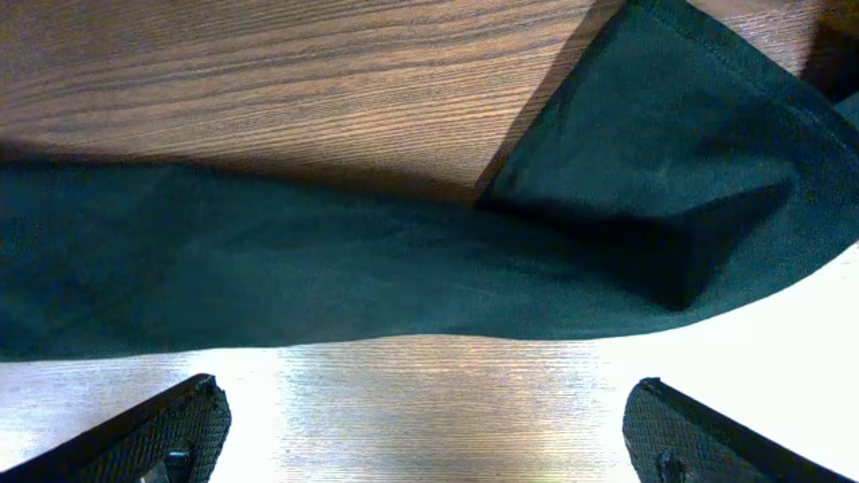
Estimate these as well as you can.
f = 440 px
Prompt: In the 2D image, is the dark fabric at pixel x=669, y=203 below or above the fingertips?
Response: Above

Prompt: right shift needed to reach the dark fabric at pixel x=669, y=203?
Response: Yes

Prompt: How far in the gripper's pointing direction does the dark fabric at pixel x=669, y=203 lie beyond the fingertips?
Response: Around 111 mm

